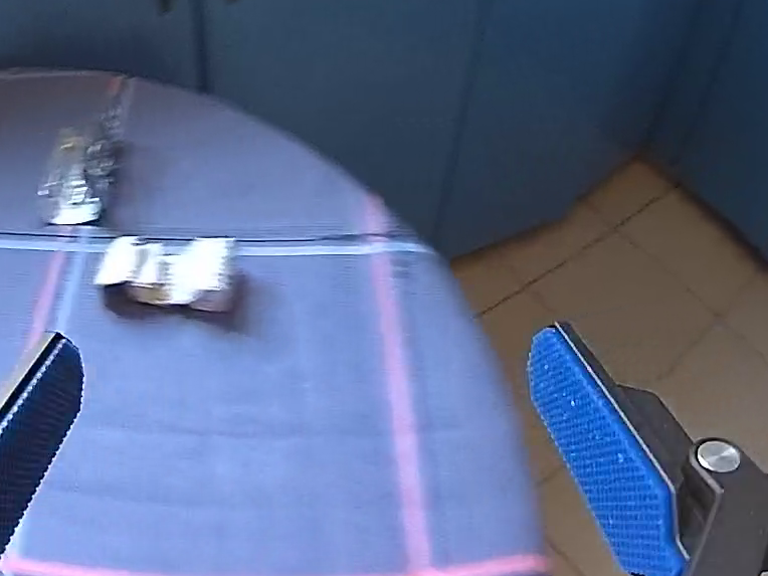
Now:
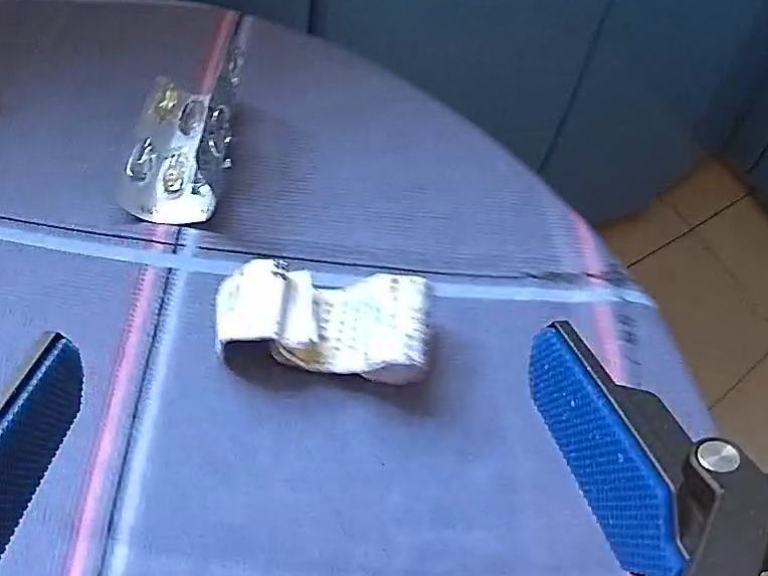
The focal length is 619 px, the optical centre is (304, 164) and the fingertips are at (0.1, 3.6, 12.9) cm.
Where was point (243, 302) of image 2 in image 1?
[107, 265]
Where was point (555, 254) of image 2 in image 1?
[346, 222]
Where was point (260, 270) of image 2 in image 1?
[123, 245]
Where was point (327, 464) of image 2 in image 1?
[168, 365]
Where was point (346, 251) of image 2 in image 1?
[190, 231]
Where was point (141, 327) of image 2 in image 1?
[52, 289]
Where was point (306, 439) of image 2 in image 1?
[155, 349]
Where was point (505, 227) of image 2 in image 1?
[309, 207]
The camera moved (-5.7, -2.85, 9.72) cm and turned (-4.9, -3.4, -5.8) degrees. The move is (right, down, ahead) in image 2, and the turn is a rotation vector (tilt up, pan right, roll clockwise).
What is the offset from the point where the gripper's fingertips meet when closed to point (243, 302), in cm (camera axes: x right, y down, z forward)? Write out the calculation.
In image 1: (107, 265)
Lens distortion: small
With the camera's turn undone = (107, 265) rotated by (4.9, 3.4, 5.8) degrees = (142, 192)
Parallax in y = 192 - 302 = -110 px
Pixels from centre = 192 - 164 = 28 px
Depth = (focal length * move down - pixels from centre * move ahead) / parallax = (619 * (-2.85) - 28 * 9.72) / (-110) = (-1764.15 - 272.16) / (-110) = -2036.31 / (-110) = 18.5 cm
Right of the camera = (x - centre x) * depth / focal length = (243 - 304) * 18.5 / 619 = -1.8 cm
Down from the camera = (y - centre y) * depth / focal length = (302 - 164) * 18.5 / 619 = 4.1 cm
From the fingertips = (right, down, depth) - fingertips = (-1.8, 4.1, 18.5) - (0.1, 3.6, 12.9) = (-1.9, 0.5, 5.6) cm
Between the fingers? no
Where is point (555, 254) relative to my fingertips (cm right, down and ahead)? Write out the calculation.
In image 1: (346, 222)
Lens distortion: too large to triangulate
Depth by eye ~ 22.3 cm
Right of the camera ~ 9.7 cm
Down from the camera ~ 3.5 cm
From the fingertips = (right, down, depth) - fingertips = (9.7, 3.5, 22.3) - (0.1, 3.6, 12.9) = (9.6, -0.1, 9.4) cm
Between the fingers? no
